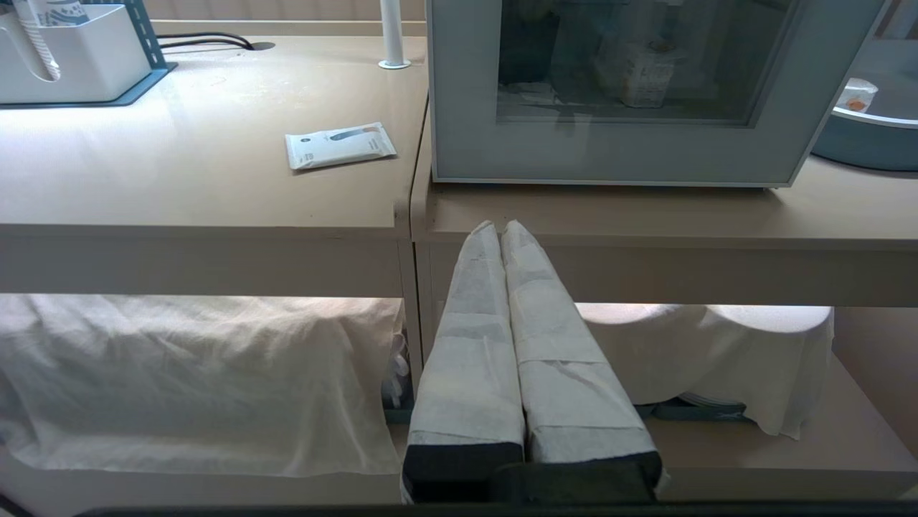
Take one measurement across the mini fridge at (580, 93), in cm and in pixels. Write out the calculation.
True size ≈ 37.0 cm
Opposite edges: (430, 93), (838, 93)
Size in the image = 838 − 430 = 408 px
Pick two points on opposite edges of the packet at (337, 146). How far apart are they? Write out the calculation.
True size ≈ 12.2 cm
Opposite edges: (287, 153), (390, 139)
Size in the image = √((390 − 287)² + (153 − 139)²) = 104 px
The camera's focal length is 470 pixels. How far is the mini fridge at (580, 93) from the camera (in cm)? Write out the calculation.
Distance from the camera = focal length × true size ÷ size in the image = 470 × 37.0 ÷ 408 = 42.6 cm
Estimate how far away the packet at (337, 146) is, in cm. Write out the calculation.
Distance from the camera = focal length × true size ÷ size in the image = 470 × 12.2 ÷ 104 = 55.1 cm
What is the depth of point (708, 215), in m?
0.48
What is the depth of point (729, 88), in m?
0.43
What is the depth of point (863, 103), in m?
0.57
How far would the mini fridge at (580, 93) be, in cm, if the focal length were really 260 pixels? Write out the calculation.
Distance from the camera = focal length × true size ÷ size in the image = 260 × 37.0 ÷ 408 = 23.6 cm
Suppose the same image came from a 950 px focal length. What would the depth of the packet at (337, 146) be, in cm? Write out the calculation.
Distance from the camera = focal length × true size ÷ size in the image = 950 × 12.2 ÷ 104 = 111.4 cm
